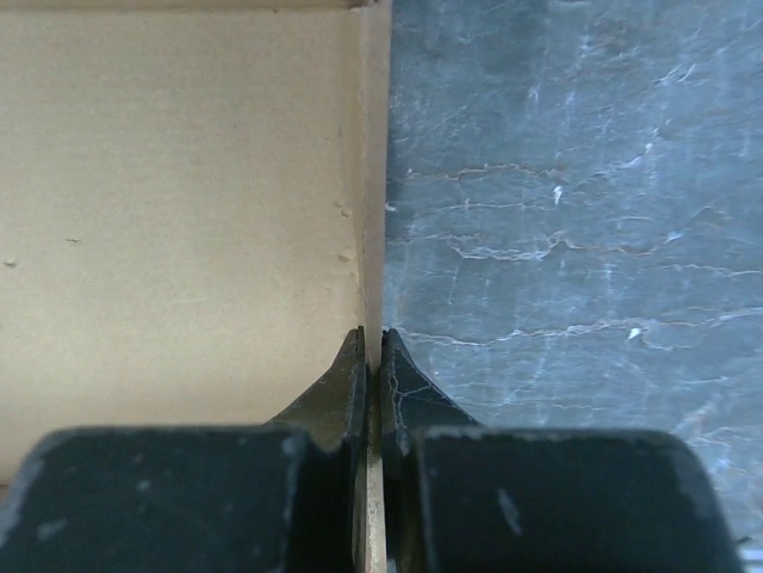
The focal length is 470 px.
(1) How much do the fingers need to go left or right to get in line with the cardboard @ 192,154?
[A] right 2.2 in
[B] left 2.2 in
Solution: [B] left 2.2 in
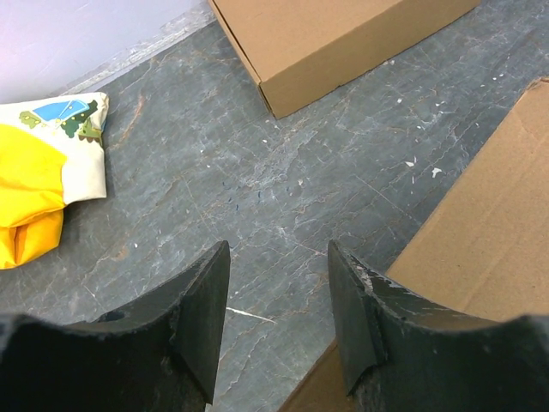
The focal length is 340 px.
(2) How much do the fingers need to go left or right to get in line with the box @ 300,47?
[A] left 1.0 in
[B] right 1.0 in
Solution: [B] right 1.0 in
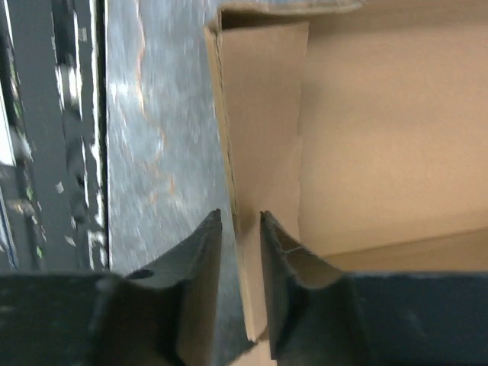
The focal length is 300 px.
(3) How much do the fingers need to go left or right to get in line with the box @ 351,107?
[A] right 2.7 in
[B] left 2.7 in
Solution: [A] right 2.7 in
